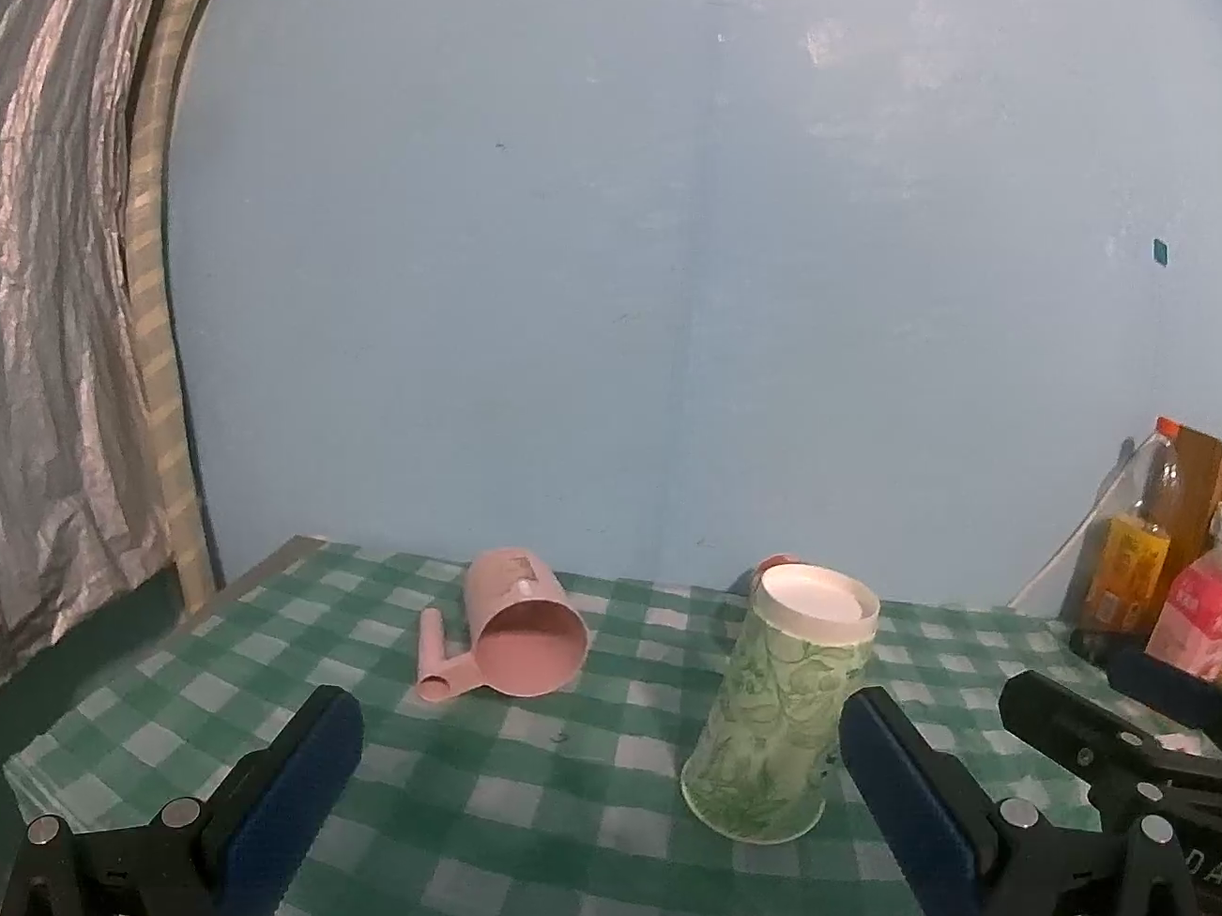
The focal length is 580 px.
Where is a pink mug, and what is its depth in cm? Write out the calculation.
Location: (531, 644)
Endpoints: (496, 549), (503, 693)
Apparent size = √((503 − 496)² + (693 − 549)²) = 144 px
True size ≈ 10.1 cm
Depth = focal length × true size / apparent size = 580 × 10.1 / 144 = 40.7 cm
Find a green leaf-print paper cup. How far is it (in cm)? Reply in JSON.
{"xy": [750, 780], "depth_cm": 25.4}
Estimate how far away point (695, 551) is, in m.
0.535
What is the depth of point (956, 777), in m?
0.072
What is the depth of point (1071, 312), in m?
0.417
